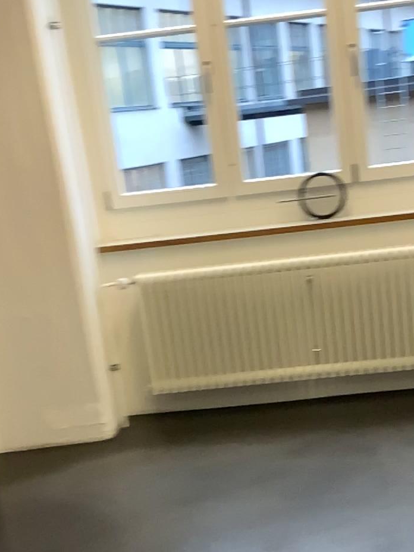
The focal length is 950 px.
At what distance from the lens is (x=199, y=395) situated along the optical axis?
4675 millimetres

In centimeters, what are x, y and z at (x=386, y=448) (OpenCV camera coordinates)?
(76, 73, 392)

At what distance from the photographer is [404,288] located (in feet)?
14.8

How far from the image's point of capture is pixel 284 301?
455 cm

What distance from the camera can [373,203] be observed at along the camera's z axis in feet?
15.2

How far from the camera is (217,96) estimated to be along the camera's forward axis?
4.69m

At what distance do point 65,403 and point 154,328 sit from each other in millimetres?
556

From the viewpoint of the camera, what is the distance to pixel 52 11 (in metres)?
4.55

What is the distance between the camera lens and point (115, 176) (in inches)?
190

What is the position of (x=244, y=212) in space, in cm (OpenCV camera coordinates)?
(19, -31, 477)

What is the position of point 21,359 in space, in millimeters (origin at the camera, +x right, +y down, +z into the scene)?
(-856, 388, 4450)

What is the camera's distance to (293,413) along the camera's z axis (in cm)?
457

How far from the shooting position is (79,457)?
14.3 ft
